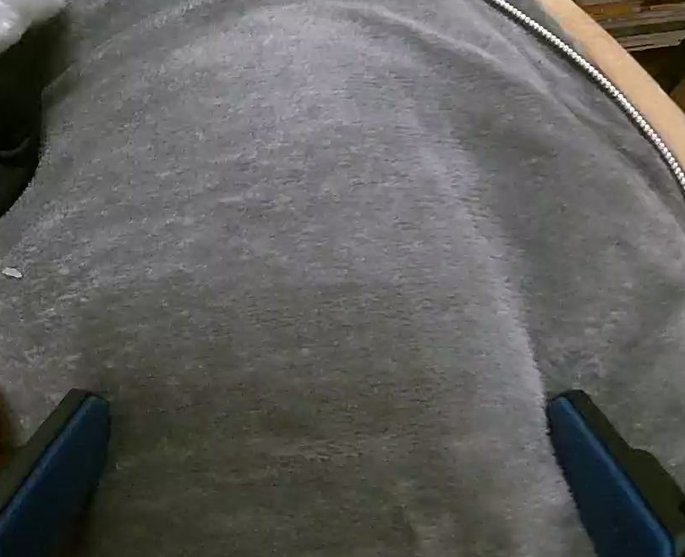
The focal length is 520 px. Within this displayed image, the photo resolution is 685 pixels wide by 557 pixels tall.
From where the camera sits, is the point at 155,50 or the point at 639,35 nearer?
the point at 155,50

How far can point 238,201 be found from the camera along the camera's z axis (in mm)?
121

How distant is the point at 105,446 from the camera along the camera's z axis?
0.312 ft

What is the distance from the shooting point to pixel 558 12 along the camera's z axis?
0.176 m

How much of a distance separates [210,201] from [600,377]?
95 millimetres

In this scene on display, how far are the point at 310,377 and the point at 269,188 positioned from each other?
1.86 inches

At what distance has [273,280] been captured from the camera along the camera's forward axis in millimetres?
110

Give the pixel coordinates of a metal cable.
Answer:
(622,97)

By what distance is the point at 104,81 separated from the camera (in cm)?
14.9

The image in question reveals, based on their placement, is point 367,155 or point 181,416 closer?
point 181,416

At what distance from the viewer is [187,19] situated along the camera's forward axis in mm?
160

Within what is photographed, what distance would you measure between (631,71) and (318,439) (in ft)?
0.533

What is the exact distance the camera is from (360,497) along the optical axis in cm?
8.8

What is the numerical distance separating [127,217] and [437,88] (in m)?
0.089

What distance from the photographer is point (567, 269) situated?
0.108m

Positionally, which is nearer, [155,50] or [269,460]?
[269,460]

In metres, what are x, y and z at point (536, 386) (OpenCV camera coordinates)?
(0.038, 0.021, 0.096)

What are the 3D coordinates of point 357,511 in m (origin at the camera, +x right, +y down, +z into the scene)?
(0.003, 0.042, 0.087)
